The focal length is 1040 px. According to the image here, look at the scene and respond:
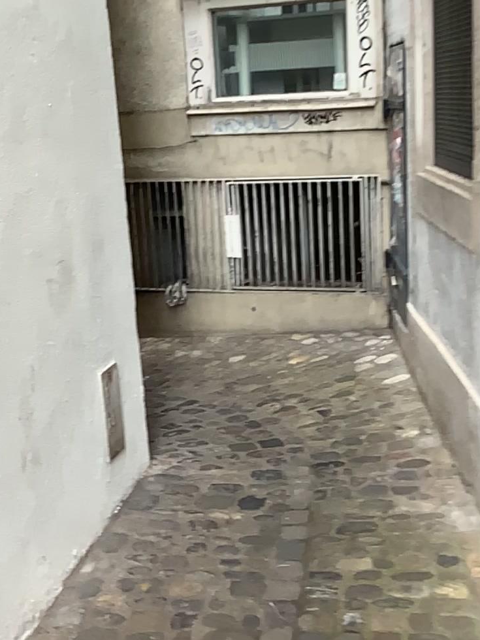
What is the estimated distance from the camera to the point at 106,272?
3.38 metres

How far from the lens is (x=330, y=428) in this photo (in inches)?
160

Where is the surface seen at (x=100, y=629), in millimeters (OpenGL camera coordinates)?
(-368, -818, -2739)

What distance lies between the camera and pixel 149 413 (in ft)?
14.4

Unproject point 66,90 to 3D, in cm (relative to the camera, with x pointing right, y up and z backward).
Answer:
(-51, 67, -308)

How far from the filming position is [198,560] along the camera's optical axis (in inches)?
121

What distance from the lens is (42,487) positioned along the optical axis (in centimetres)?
285

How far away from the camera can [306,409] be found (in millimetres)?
4307

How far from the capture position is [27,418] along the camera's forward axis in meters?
2.77

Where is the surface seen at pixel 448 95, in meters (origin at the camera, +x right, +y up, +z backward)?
(0.76, 0.82, -3.80)

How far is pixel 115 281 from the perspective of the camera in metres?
3.50

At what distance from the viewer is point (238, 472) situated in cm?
370
